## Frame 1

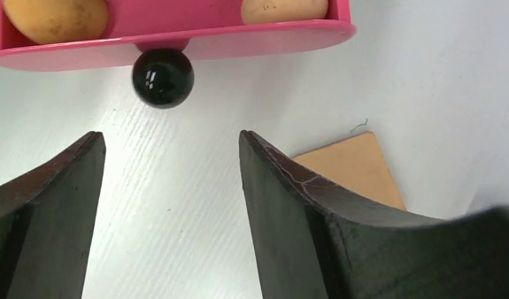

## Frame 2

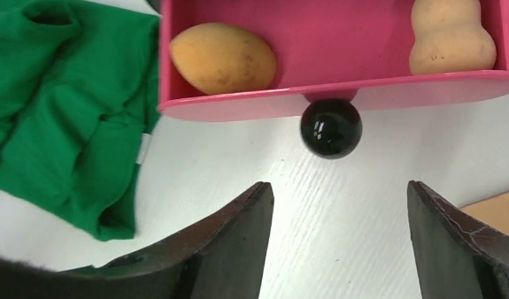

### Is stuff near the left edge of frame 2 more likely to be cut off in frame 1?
yes

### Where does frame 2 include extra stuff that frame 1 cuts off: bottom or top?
top

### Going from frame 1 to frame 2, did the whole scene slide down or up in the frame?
down

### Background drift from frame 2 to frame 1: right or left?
left

